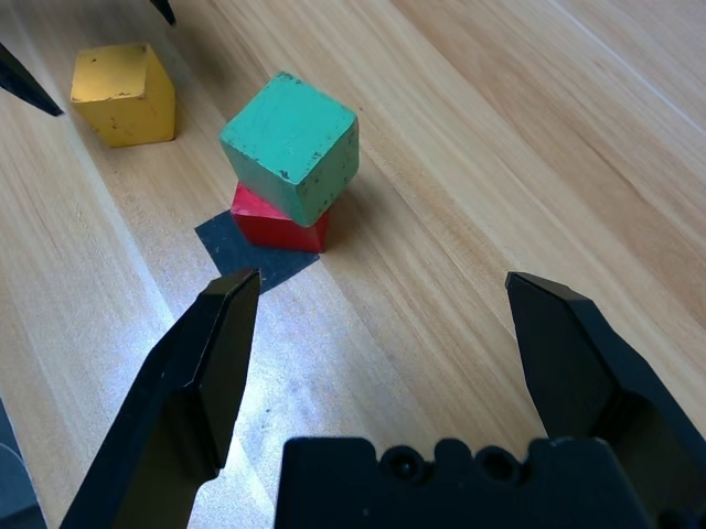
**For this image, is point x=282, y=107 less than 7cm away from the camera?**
no

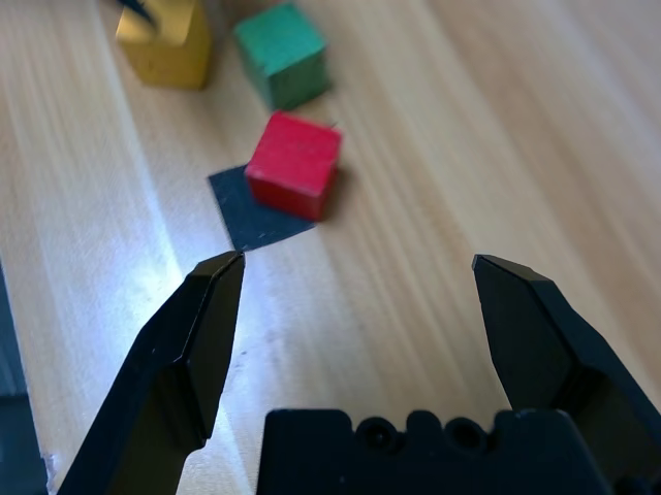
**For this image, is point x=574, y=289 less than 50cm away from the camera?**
yes

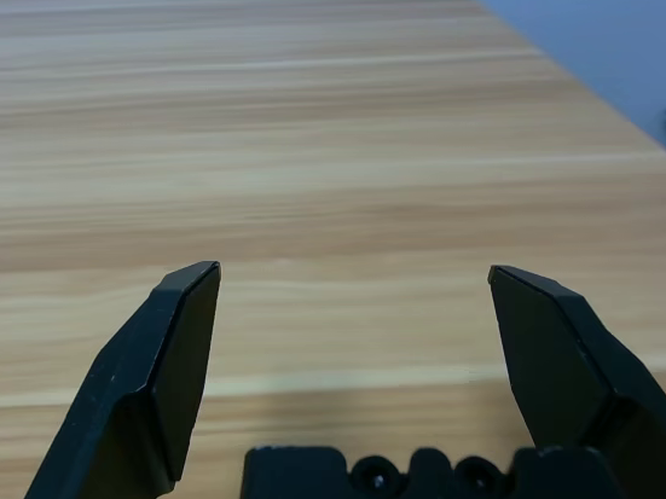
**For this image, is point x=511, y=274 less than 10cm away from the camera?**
no

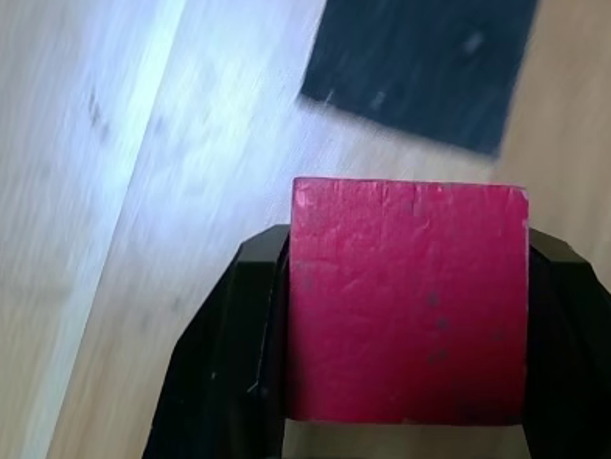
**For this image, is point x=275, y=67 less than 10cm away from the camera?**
no

